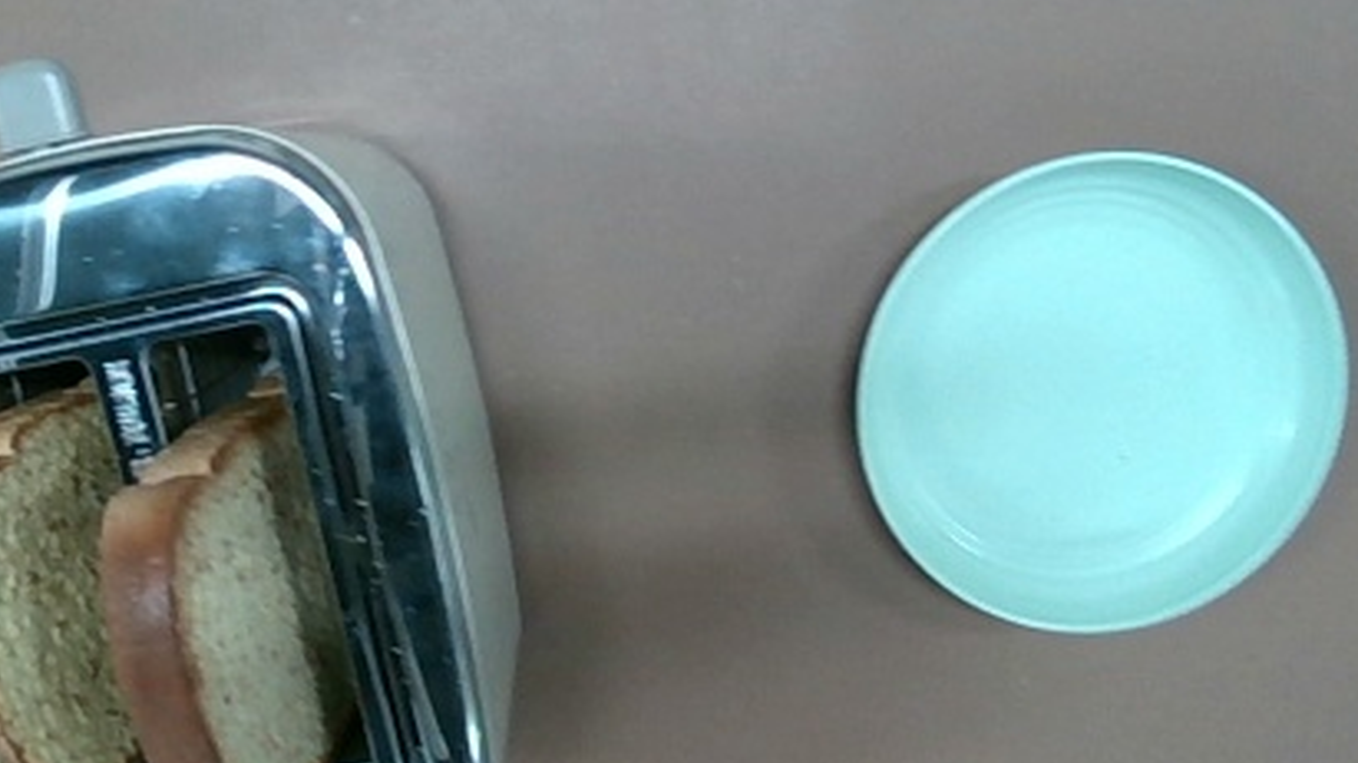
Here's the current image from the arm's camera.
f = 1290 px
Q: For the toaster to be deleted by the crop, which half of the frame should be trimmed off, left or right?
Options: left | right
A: left
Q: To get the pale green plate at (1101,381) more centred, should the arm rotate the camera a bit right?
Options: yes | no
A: yes
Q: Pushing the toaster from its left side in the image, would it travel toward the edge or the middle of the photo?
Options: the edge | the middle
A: the middle
